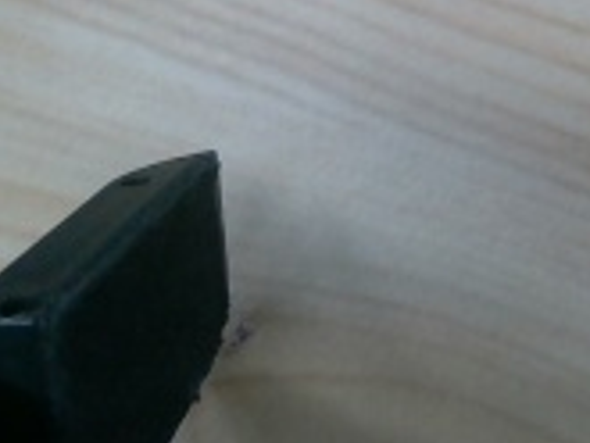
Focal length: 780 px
**Question:** By what amount is the surface at [94, 5] deeper than the surface at [516, 384]?
**Answer:** ~0.042 meters

**Question:** What's the distance from my viewpoint to the surface at [244, 384]?
**Answer:** ~0.104 meters

**Question:** Based on this photo, what's the distance between the surface at [584, 234] and the surface at [94, 5]?
**Answer:** ~0.089 meters

**Question:** How far is the surface at [516, 384] to the surface at [109, 351]?
**Answer:** ~0.049 meters

